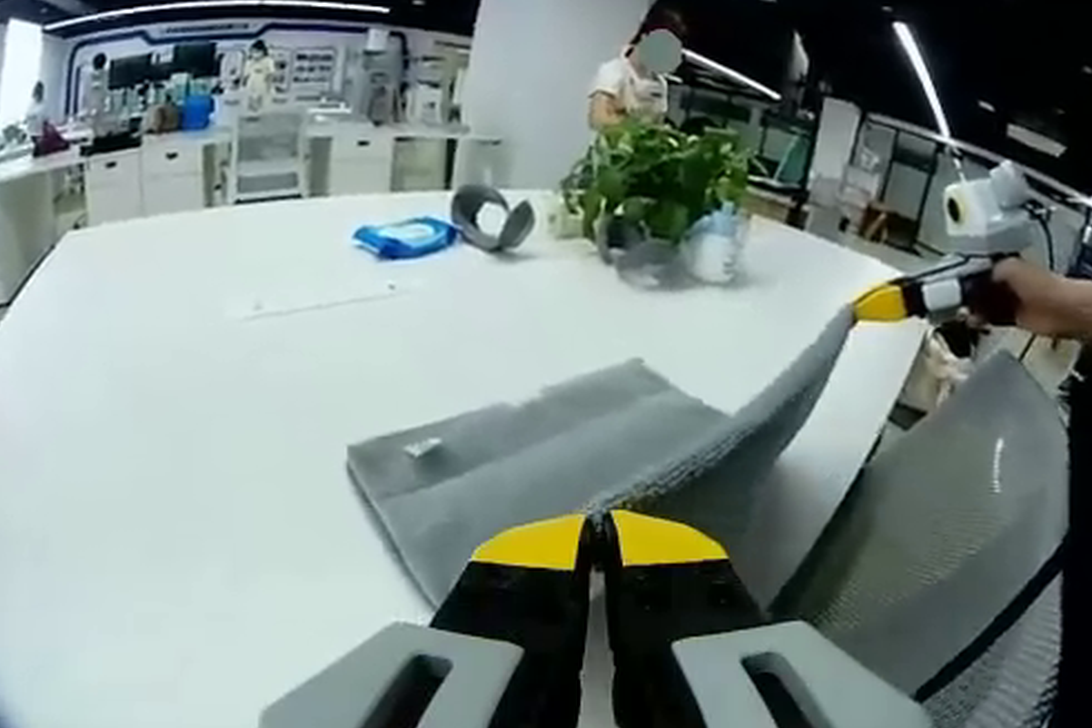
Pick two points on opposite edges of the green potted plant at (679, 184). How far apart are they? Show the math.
Physical size ~ 38.5 cm
Endpoints: (561, 184), (746, 184)
Apparent size = 746 - 561 = 185 px
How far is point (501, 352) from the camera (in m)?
0.520
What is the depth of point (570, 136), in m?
3.565
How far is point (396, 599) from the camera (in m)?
0.218
